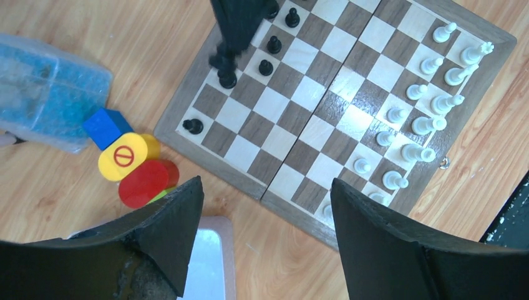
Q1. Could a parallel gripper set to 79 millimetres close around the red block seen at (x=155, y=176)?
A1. Yes.

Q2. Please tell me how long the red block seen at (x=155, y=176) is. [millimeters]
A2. About 68 millimetres.

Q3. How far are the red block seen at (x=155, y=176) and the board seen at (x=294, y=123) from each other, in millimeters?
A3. About 164 millimetres.

